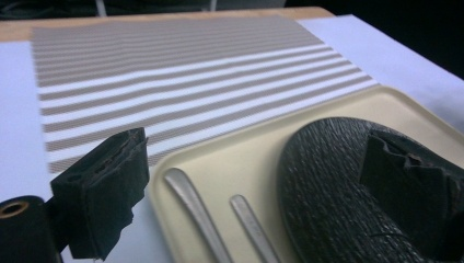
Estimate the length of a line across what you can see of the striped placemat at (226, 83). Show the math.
True size ≈ 44.5 cm
Opposite edges: (40, 102), (359, 70)
Apparent size = √((359 - 40)² + (102 - 70)²) = 321 px
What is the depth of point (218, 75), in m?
0.32
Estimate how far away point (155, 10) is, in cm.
179.4
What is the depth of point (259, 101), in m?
0.30
